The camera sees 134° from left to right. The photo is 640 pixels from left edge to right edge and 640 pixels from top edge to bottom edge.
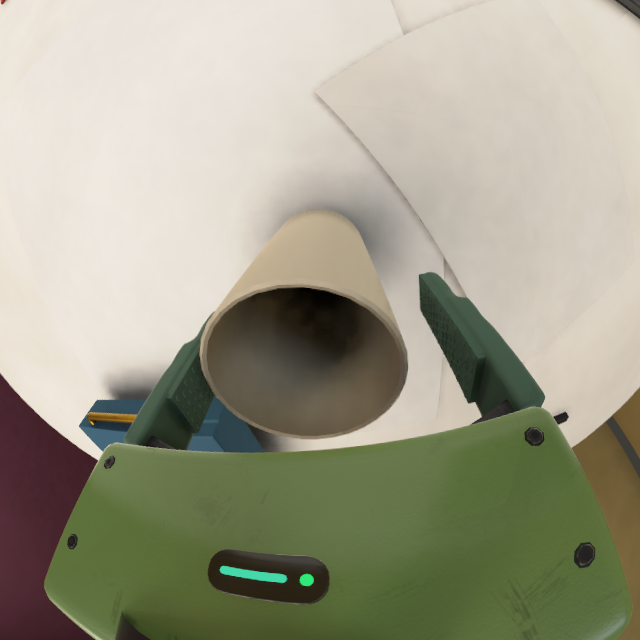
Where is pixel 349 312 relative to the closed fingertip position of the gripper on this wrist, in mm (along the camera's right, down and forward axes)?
(18, 1, 34)

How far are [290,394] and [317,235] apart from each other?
75mm

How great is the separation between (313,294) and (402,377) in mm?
145

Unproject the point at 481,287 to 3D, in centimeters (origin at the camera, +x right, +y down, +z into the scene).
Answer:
(14.5, -2.9, 21.5)

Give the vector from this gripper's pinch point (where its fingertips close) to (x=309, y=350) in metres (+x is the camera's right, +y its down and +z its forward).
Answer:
(-0.008, 0.024, 0.013)

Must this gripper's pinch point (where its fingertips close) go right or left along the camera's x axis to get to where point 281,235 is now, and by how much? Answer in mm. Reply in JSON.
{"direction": "left", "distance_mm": 21}

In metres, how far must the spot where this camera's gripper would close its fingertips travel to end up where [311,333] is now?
0.033

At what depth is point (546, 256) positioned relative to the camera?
0.636ft

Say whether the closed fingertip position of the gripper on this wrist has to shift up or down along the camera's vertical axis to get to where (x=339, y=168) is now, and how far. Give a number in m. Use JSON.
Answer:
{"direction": "up", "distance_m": 0.103}

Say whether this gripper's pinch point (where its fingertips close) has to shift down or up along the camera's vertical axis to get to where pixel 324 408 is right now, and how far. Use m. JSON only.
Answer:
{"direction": "down", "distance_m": 0.046}

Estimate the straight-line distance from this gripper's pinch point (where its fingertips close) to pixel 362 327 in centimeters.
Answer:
2.5

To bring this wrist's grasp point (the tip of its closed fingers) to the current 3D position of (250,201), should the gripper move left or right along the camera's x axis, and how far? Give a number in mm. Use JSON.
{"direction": "left", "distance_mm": 54}

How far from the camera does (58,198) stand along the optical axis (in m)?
0.176

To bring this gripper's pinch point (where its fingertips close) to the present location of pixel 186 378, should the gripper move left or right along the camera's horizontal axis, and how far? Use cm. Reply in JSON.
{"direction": "left", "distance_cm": 5.5}

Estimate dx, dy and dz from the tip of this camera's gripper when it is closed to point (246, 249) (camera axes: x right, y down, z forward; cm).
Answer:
(-6.1, -5.1, 6.4)

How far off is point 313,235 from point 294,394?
0.074 meters

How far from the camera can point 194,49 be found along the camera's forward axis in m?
0.121

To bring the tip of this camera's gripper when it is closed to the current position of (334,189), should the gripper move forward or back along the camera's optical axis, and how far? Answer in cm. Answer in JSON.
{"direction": "forward", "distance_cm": 3.8}

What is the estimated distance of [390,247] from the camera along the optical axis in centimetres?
20.5

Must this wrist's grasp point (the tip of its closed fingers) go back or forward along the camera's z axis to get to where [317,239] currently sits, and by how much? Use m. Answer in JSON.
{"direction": "back", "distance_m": 0.036}
